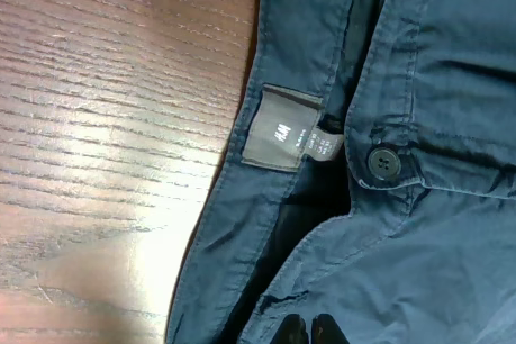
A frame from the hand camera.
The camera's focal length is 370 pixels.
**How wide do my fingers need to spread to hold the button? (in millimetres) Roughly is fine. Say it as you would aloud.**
Eighteen millimetres

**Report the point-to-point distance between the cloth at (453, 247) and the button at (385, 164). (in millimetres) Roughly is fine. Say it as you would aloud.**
One hundred eighteen millimetres

